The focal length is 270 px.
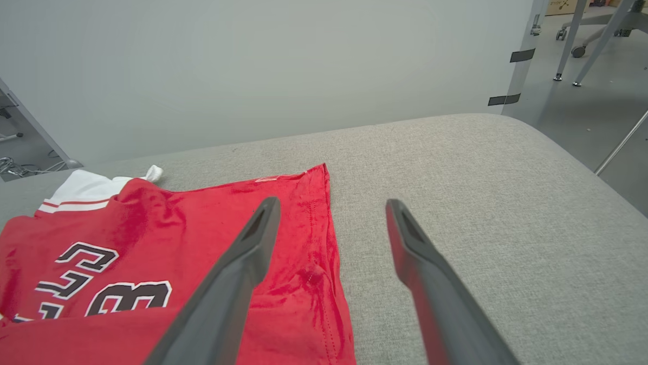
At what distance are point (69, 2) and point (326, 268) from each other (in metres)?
0.70

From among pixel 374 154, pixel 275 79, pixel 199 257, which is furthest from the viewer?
pixel 275 79

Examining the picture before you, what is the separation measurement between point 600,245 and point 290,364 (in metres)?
0.27

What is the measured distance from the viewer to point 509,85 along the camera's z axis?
55.9 centimetres

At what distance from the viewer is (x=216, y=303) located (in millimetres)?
65

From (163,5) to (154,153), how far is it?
39.1 cm

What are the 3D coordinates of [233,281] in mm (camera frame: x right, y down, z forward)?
(-24, 27, 71)

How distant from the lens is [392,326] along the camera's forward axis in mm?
194

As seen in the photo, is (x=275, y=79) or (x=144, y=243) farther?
(x=275, y=79)

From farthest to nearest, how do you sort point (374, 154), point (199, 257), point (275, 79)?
point (275, 79), point (374, 154), point (199, 257)

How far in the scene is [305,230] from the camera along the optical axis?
0.865 feet

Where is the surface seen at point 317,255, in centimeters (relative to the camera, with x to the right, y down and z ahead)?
(-0.5, 6.4, 23.5)

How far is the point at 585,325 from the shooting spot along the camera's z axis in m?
0.18

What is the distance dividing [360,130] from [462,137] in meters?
0.15

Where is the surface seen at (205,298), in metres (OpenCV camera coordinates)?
(-0.029, 0.028, 0.065)

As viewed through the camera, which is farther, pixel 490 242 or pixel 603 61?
pixel 603 61

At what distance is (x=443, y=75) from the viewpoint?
0.55m

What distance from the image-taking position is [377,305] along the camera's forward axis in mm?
206

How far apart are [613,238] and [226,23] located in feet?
2.06

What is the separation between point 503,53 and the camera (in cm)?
51.5

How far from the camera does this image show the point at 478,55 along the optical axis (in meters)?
0.52

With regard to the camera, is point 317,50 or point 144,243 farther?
point 317,50

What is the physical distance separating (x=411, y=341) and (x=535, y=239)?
0.15m
